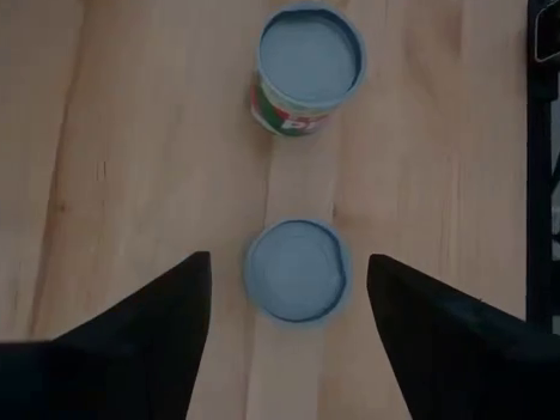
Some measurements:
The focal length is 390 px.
the can seen at (311, 48) camera depth: 22 cm.
the can seen at (311, 48) span across: 8 cm.
